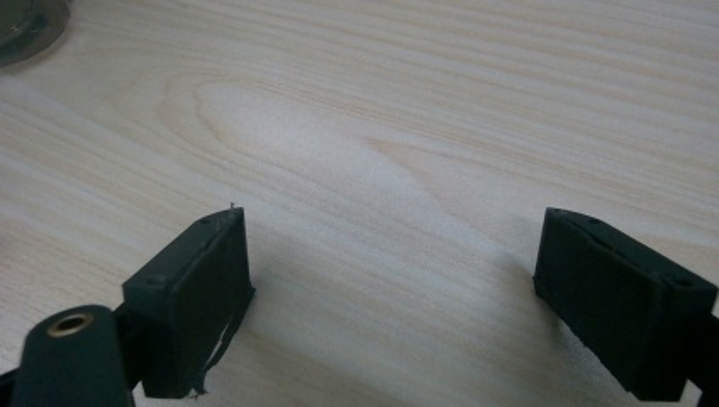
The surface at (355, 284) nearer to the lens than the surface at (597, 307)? No.
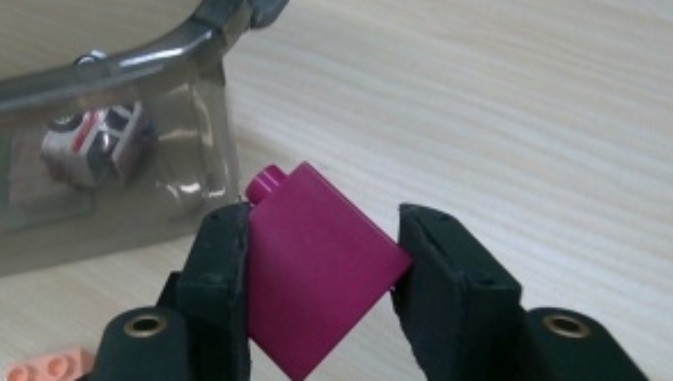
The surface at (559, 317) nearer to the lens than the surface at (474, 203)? Yes.
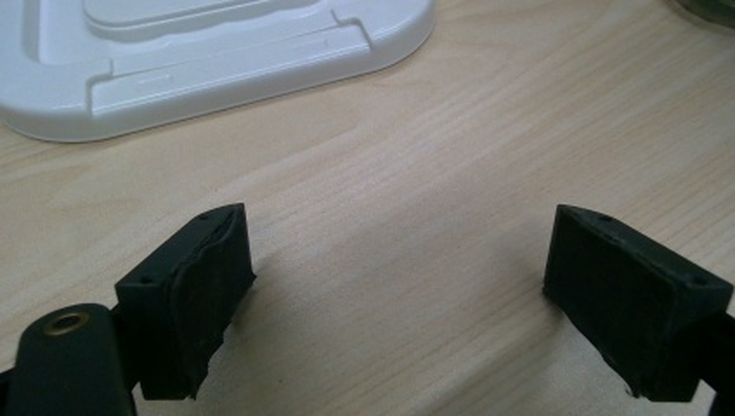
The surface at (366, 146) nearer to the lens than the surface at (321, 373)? No.
